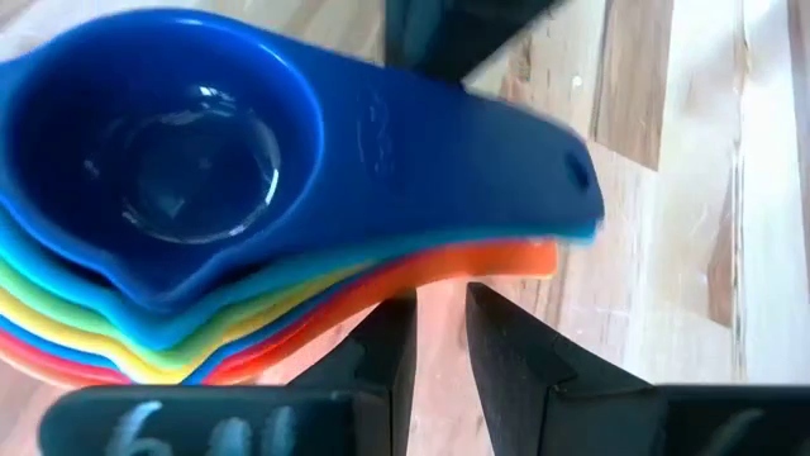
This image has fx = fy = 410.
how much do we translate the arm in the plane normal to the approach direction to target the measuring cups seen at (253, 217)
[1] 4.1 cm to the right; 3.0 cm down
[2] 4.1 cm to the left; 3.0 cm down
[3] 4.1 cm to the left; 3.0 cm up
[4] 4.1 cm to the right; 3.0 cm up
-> [3] 4.1 cm to the left; 3.0 cm up
